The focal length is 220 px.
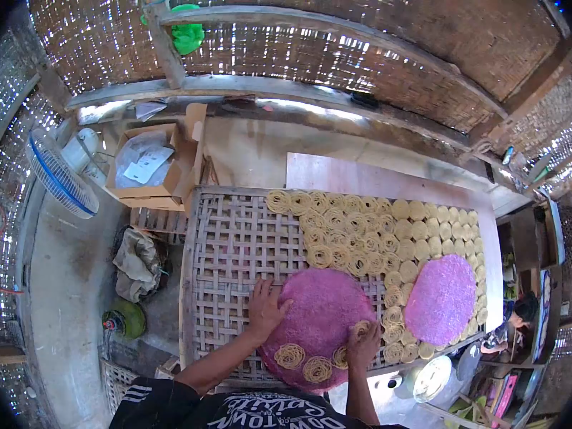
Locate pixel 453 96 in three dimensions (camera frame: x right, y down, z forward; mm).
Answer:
(677, -473, 591)

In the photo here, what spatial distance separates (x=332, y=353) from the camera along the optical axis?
50.3cm

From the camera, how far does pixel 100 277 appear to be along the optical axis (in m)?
0.907

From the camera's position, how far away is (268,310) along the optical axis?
1.551ft

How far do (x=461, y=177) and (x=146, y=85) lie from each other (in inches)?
58.63

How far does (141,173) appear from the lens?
661 millimetres

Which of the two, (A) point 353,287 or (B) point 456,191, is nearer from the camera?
(A) point 353,287

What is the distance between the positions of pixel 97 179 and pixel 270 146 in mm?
688

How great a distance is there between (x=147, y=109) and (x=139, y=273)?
34.18 inches

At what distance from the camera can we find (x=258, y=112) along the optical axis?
71.3 centimetres

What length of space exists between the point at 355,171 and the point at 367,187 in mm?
76

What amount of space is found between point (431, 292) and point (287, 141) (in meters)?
0.772

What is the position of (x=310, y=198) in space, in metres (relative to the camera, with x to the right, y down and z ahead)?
(0.073, -0.049, 0.659)

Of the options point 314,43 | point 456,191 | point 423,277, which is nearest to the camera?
point 314,43

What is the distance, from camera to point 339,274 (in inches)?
23.72

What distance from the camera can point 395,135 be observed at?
79.4 centimetres

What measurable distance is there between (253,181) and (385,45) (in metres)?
0.887

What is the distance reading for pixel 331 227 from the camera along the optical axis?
2.146 ft

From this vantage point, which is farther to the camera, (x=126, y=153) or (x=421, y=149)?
(x=421, y=149)

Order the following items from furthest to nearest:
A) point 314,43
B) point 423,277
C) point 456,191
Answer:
1. point 456,191
2. point 423,277
3. point 314,43

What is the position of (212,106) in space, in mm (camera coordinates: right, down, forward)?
(-259, -379, 678)

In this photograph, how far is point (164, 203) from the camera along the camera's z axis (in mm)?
731
